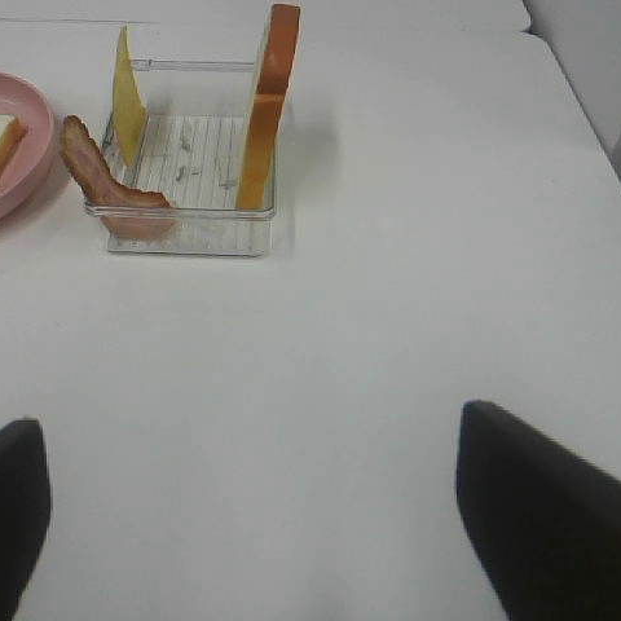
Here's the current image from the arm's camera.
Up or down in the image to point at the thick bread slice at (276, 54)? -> up
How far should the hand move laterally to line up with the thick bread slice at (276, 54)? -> right: 29 mm
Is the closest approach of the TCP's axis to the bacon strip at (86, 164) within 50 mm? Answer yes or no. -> no
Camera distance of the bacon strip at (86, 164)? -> 438 mm
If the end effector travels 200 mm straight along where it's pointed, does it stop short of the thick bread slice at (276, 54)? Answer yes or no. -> yes
